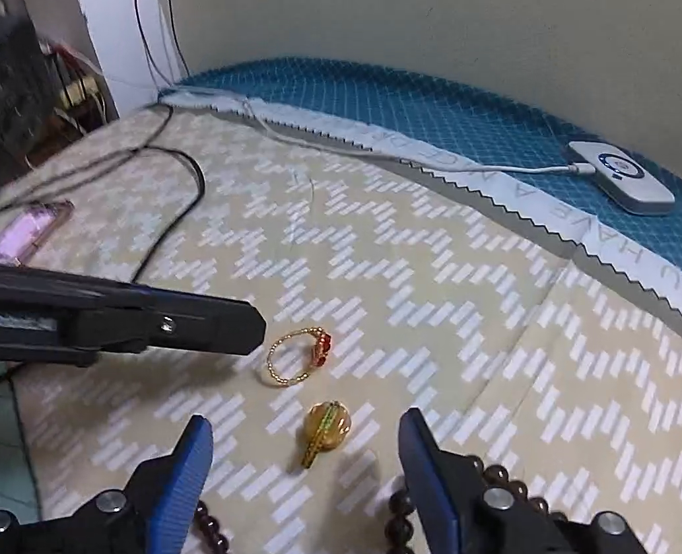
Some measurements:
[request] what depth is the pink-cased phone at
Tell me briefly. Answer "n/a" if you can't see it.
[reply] Looks like 10.6 inches.
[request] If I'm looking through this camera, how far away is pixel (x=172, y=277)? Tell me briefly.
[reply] About 8.4 inches from the camera.
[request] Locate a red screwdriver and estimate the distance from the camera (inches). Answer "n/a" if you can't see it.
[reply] n/a
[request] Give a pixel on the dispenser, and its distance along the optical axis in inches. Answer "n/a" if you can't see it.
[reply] n/a
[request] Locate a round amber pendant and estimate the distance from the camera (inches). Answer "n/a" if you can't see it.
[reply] (x=327, y=434), 5.3 inches
